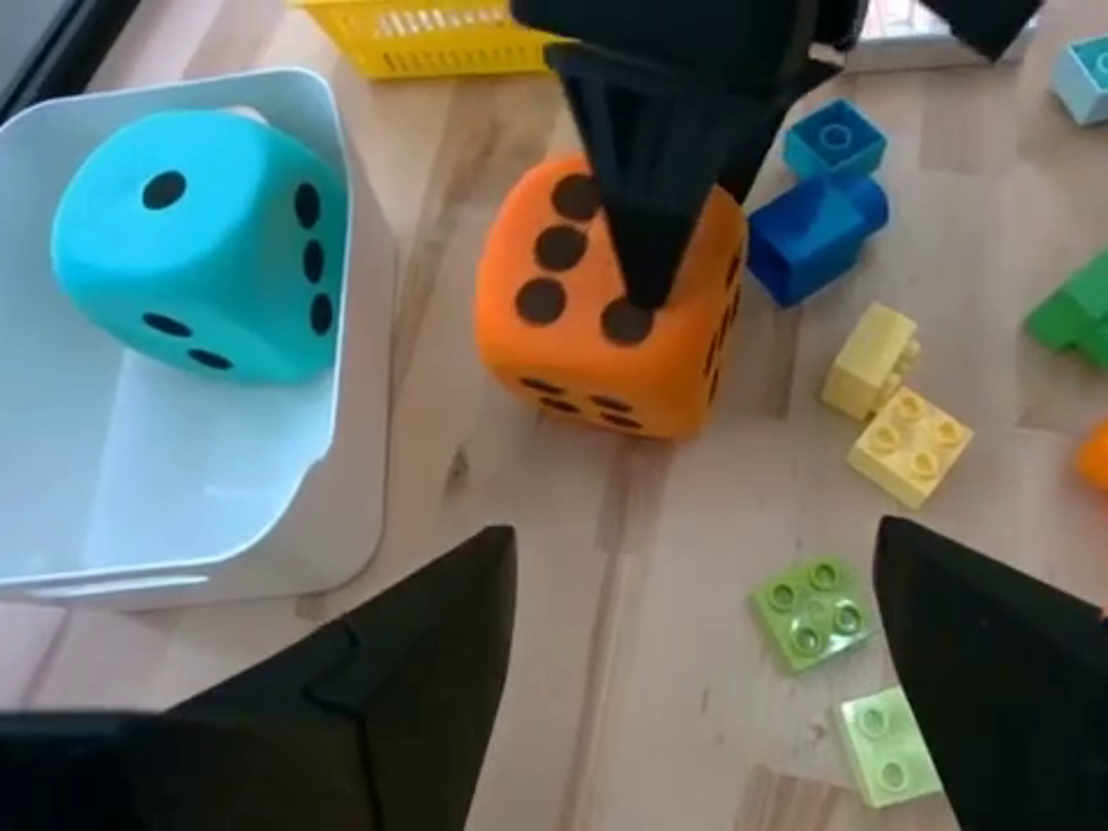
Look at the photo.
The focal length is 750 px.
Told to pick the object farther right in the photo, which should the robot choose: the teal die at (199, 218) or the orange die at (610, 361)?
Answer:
the orange die
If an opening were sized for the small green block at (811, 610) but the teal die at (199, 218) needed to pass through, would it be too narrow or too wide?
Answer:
too narrow
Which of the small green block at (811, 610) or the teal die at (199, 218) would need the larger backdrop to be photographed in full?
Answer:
the teal die
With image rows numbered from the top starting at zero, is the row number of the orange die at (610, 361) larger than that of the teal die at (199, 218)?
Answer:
yes
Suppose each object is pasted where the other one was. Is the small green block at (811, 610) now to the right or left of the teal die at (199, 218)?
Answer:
left
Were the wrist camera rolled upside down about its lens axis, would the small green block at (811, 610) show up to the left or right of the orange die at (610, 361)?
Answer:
left
